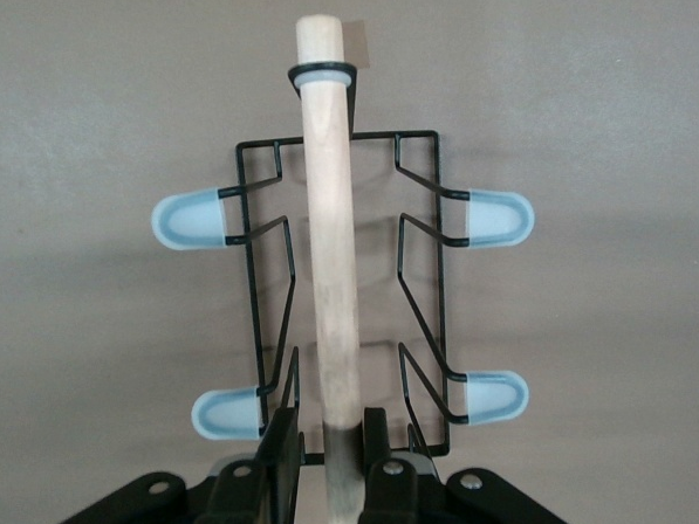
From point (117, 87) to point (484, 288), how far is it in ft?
0.91

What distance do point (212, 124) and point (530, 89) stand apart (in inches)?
8.19

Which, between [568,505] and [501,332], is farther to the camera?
[568,505]

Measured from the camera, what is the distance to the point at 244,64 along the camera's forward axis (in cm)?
29.0

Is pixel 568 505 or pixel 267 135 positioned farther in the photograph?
pixel 568 505

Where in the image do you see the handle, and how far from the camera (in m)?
(330,212), 0.136 m

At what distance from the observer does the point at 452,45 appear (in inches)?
11.31

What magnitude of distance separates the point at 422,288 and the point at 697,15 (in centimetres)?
24.6

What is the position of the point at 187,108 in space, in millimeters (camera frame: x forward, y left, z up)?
(294, 104, 100)

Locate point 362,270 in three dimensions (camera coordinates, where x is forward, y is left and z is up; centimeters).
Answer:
(31.1, -0.9, -0.6)

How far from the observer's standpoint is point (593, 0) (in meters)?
0.28

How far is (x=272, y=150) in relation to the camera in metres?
0.30

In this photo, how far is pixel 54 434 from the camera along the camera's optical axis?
329 millimetres

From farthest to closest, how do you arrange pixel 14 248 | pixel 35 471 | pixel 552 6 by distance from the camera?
pixel 35 471 > pixel 14 248 > pixel 552 6

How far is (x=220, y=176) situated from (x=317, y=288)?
0.19m

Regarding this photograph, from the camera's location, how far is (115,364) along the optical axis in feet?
1.05

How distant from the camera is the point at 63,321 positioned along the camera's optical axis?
31.6 cm

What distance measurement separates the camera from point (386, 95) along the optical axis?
0.959 feet
